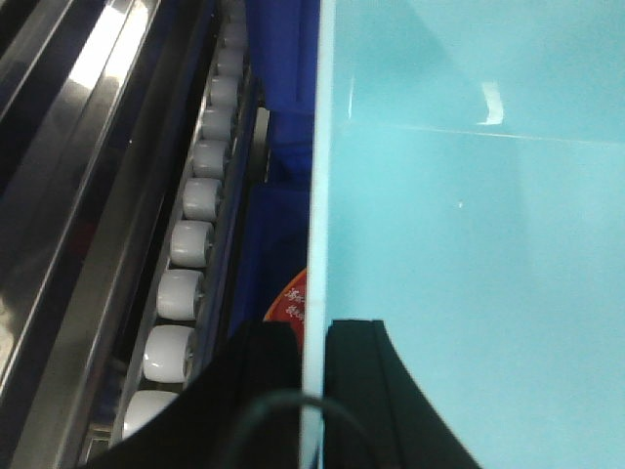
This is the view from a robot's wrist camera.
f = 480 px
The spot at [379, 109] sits 22.9 centimetres from the camera.
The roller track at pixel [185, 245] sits 32.4 centimetres from the camera.
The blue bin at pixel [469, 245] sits 21.5 centimetres from the camera.
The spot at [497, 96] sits 22.1 centimetres from the camera.
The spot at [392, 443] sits 7.1 centimetres from the camera.
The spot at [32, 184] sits 30.4 centimetres from the camera.
